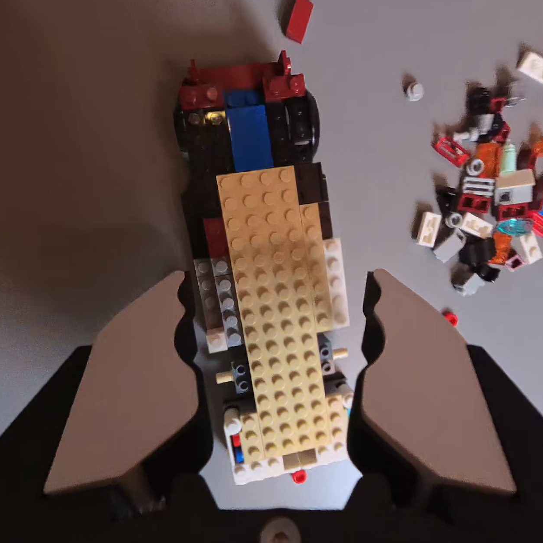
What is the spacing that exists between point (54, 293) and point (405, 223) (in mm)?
168

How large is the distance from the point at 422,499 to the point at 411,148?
0.512 feet

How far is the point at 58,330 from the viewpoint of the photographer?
0.16 metres

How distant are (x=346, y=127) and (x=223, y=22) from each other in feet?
0.22

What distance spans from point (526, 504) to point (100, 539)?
6.6 centimetres

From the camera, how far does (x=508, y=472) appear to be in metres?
0.06

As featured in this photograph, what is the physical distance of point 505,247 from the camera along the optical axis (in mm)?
179

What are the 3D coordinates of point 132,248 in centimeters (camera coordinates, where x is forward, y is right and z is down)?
(16.1, -6.2, -0.9)

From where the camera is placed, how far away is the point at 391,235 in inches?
6.92

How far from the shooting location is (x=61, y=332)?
0.16 meters

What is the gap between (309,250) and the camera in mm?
151

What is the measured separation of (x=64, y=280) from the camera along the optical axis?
0.520 feet

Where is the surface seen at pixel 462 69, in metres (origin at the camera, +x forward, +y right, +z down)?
(0.172, 0.092, -0.096)

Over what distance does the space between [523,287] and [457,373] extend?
0.14m

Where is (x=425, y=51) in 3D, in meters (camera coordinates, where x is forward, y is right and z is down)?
(0.169, 0.073, -0.102)

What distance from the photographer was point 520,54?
0.17 m

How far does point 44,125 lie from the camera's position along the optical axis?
0.498 ft
